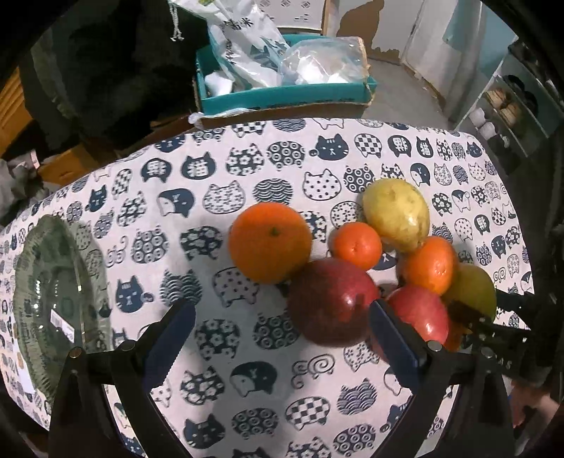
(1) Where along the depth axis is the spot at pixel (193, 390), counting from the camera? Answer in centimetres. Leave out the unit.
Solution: 13.6
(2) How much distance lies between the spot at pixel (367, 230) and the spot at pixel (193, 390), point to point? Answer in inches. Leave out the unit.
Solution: 7.9
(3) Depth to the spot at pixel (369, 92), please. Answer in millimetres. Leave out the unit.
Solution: 338
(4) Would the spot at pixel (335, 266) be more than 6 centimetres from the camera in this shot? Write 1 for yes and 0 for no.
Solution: 1
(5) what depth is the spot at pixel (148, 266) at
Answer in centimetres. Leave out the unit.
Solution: 16.7
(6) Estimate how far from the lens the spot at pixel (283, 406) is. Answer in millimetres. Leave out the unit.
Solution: 149
